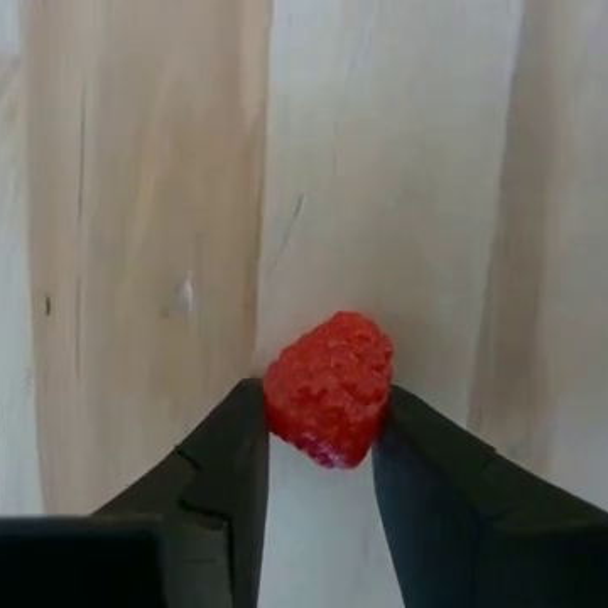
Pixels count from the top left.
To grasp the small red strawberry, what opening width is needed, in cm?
2.1 centimeters
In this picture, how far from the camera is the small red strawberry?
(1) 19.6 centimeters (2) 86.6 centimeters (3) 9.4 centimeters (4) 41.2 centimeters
3
